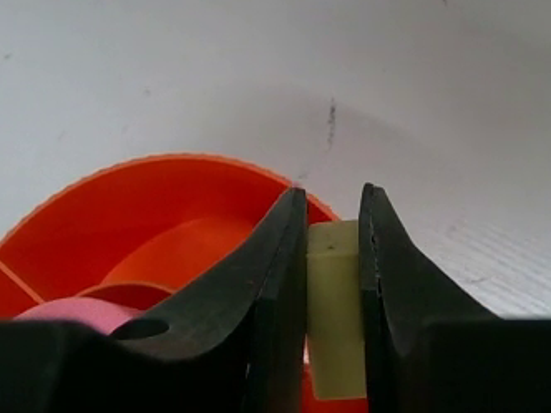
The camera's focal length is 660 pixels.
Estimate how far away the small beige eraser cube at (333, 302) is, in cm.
12.5
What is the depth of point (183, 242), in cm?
26.6
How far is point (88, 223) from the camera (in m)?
0.23
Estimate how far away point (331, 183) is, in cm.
30.0
